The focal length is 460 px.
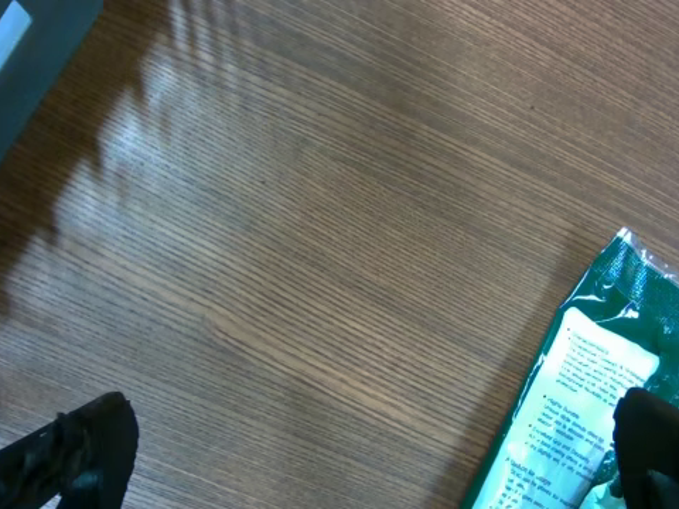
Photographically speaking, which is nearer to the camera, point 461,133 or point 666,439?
point 666,439

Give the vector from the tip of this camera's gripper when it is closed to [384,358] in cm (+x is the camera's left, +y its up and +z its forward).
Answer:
(-1.4, -1.5, 11.9)

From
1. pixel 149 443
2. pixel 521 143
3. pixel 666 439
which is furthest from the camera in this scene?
pixel 521 143

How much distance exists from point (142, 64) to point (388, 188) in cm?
12.5

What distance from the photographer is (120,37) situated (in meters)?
0.215

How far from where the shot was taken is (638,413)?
8.1 cm

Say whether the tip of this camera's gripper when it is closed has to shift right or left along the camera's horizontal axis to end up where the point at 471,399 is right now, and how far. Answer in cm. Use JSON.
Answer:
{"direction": "right", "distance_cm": 5.7}

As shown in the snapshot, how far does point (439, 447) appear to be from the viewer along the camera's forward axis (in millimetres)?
213

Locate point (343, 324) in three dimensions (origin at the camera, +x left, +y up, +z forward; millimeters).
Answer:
(-2, -32, 214)

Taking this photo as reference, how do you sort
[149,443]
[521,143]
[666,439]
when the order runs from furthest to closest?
[521,143]
[149,443]
[666,439]

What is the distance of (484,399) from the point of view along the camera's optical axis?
0.216 meters

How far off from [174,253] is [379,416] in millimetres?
119

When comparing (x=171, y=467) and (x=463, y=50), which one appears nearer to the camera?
(x=171, y=467)

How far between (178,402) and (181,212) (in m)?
0.084

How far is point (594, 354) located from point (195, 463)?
0.624ft

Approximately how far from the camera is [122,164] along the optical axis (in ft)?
0.692

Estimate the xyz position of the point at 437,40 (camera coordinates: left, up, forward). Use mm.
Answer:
(-49, 107, 225)

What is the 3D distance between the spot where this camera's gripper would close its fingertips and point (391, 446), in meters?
0.130

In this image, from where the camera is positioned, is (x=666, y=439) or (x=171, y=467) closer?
(x=666, y=439)

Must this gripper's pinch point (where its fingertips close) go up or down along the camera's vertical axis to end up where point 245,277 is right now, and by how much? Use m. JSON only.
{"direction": "up", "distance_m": 0.023}

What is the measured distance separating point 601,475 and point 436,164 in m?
0.167

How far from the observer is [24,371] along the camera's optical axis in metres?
0.203

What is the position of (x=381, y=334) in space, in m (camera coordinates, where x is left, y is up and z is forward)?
(-0.020, -0.037, 0.215)

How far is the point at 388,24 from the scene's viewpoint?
0.735 feet

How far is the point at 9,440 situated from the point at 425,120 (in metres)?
0.230

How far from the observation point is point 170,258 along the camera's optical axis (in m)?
0.210

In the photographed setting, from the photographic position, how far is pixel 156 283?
20.9 centimetres
